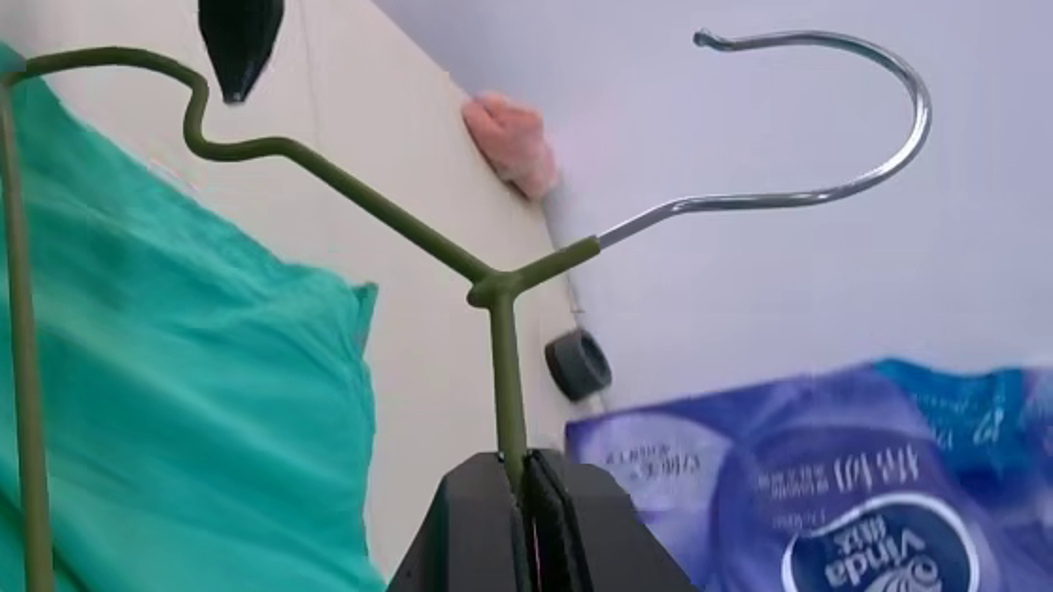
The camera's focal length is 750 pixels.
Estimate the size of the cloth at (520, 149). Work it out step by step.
True size ≈ 13.3 cm
Edges: (483, 93), (548, 190)
Size in pixels = √((548 − 483)² + (190 − 93)²) = 117 px
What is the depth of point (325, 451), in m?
0.350
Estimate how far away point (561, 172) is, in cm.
85.3
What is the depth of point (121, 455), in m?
0.259
